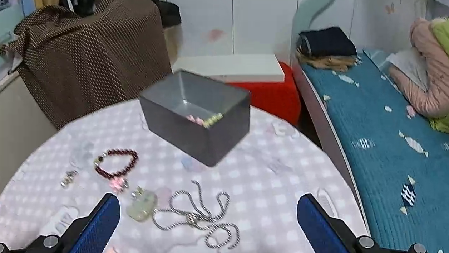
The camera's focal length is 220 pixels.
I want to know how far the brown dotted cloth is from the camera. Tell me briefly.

Somewhere near 63.6 centimeters.

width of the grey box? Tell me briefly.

Approximately 11.5 centimeters.

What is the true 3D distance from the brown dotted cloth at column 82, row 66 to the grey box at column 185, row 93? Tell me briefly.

48.1 centimeters or so.

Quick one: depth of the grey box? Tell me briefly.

39.4 centimeters, roughly.

